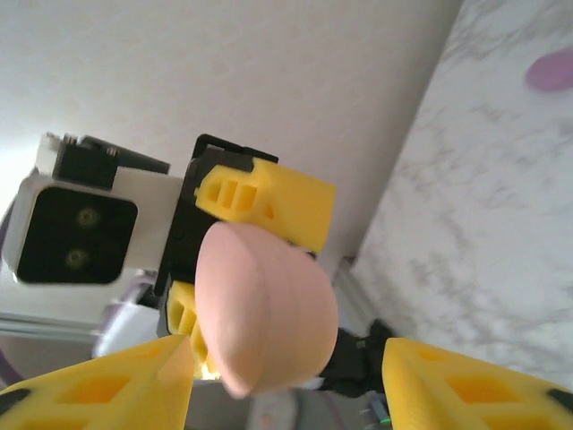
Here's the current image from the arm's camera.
Question: Find the distance between point (384, 202) and the camera.
Answer: 72.0 centimetres

Question: Camera distance of point (208, 171)?
Answer: 14.9 centimetres

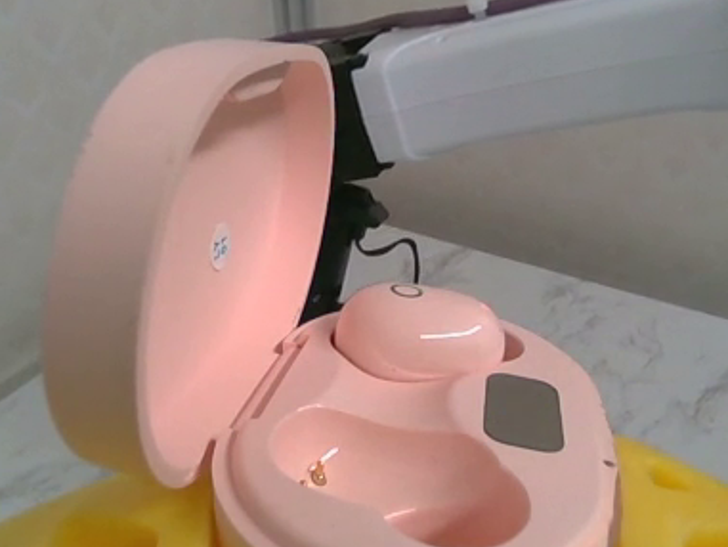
Question: Find the distance between point (518, 341) and the camera.
Answer: 9.6 centimetres

Question: Camera distance of point (234, 291)?
Answer: 9.1 centimetres

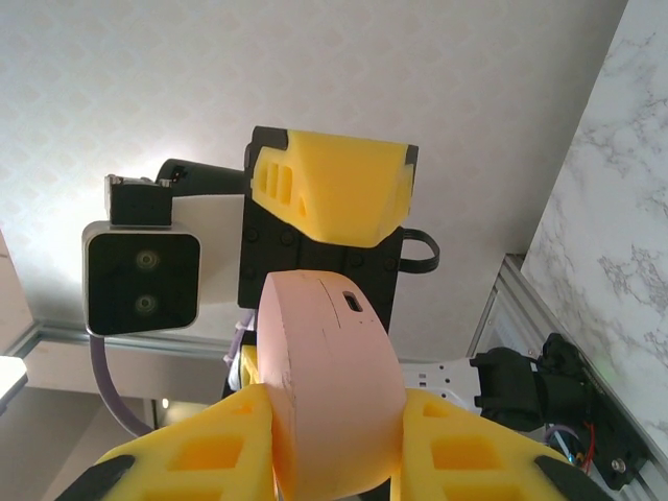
Question: Find the distance between point (380, 439) and the camera.
Answer: 7.7 centimetres

Question: Camera distance of point (286, 248)?
Answer: 18.8 centimetres

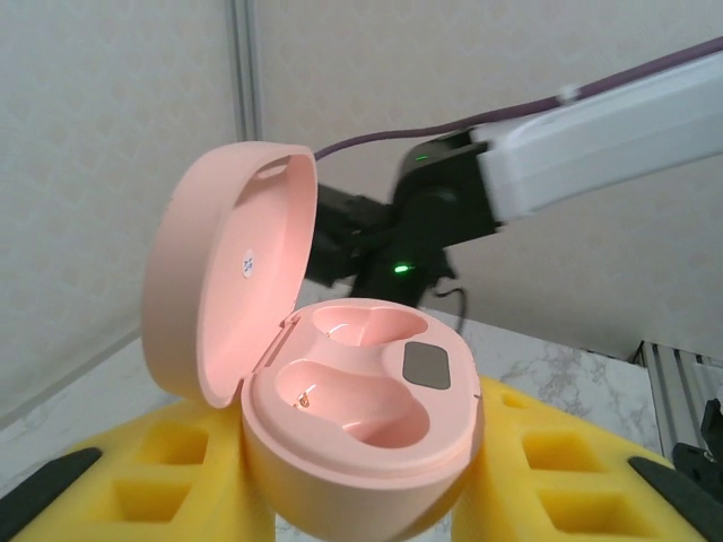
Question: Find the distance between point (430, 78) and the camera.
Answer: 65.7 centimetres

Question: Camera distance of point (323, 289)?
Answer: 79.6 centimetres

